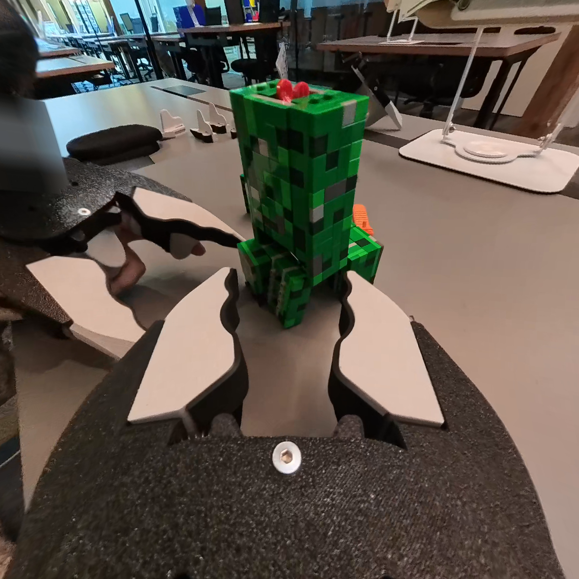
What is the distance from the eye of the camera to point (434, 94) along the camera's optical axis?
139.7cm

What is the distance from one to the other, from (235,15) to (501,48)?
149.05 inches

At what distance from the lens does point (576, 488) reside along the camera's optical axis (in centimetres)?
12.5

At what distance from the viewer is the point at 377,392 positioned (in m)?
0.066

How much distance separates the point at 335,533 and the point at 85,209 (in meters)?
0.197

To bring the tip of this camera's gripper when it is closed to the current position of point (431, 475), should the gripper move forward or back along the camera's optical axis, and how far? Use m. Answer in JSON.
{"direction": "back", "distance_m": 0.096}

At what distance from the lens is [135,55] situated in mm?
4558

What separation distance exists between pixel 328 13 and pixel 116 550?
5625mm

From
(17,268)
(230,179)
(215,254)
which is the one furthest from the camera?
(230,179)

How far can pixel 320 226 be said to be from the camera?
131 millimetres

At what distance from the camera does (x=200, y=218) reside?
193 mm

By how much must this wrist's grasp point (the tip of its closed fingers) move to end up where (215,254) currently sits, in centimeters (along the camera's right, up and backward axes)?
(-8.1, 2.9, -12.2)

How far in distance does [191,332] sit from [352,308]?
61mm

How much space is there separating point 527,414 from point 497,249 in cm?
16.7

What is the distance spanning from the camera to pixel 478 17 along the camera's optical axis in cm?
29.3

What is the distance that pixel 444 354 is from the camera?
3.06 inches

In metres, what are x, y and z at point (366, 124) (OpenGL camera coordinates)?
(0.161, 0.345, -0.508)

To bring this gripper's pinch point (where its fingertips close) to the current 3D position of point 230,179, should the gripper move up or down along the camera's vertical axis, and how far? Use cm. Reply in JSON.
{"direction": "up", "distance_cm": 16.4}

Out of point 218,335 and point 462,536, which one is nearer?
point 462,536

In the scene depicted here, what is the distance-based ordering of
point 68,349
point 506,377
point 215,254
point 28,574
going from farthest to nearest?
point 215,254 > point 68,349 > point 506,377 > point 28,574

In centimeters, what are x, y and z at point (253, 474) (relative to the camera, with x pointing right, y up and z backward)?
(-0.7, -3.6, -4.7)

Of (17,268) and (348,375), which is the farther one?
(17,268)

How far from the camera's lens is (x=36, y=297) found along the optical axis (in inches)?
4.80

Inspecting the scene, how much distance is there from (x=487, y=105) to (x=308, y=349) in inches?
81.96

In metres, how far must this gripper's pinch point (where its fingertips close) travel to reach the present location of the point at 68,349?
0.195

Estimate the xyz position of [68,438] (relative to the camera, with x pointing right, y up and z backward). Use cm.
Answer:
(-5.1, -3.4, -5.6)

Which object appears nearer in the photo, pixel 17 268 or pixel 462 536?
pixel 462 536
